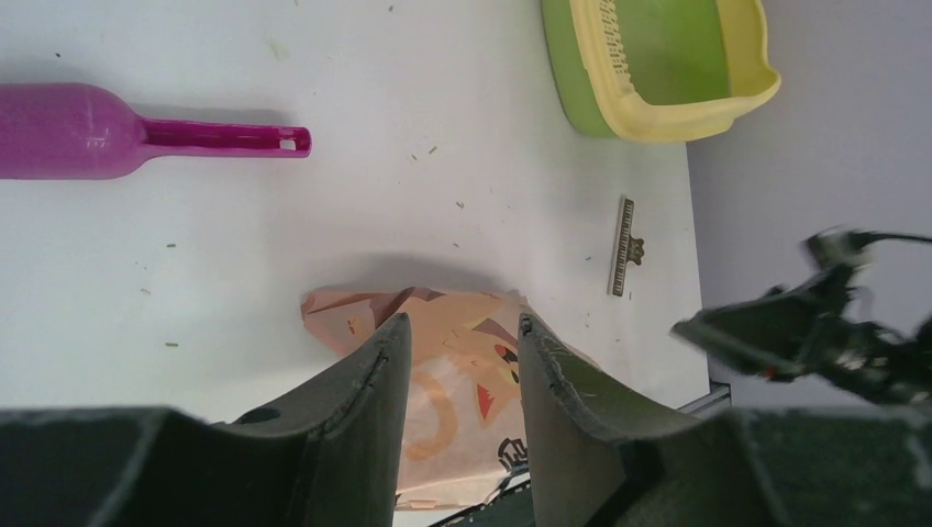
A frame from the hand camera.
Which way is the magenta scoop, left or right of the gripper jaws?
Left.

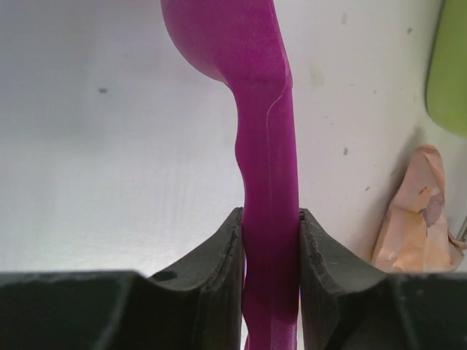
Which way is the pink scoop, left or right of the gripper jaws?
Left.

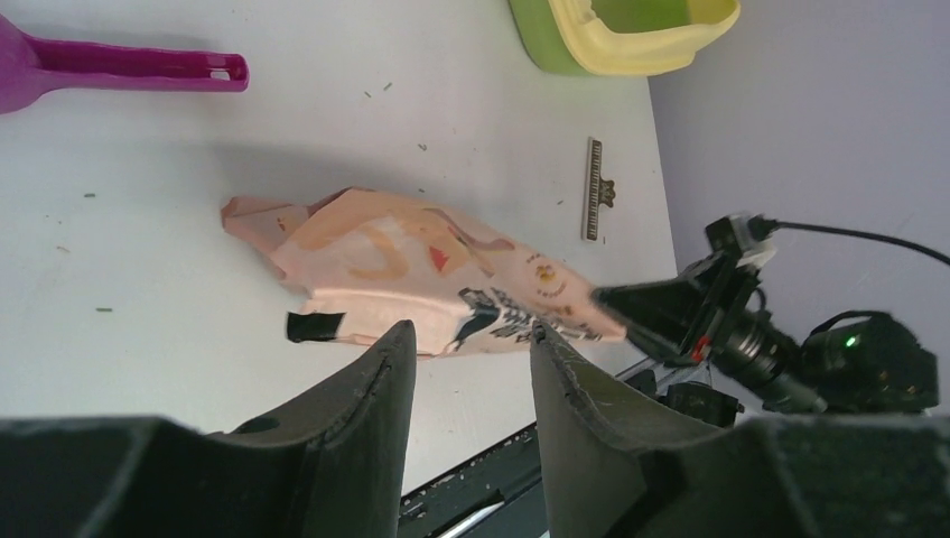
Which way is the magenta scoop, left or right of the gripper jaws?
Left.

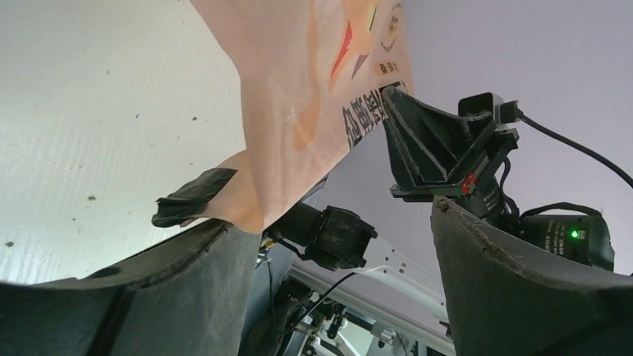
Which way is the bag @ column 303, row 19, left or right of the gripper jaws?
Left.

